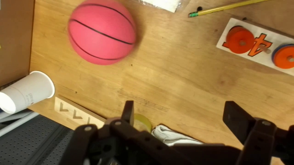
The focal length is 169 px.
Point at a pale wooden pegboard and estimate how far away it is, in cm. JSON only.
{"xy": [264, 58], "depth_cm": 29.8}
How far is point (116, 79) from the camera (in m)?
0.418
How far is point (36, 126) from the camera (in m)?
1.050
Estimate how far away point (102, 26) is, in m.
0.260
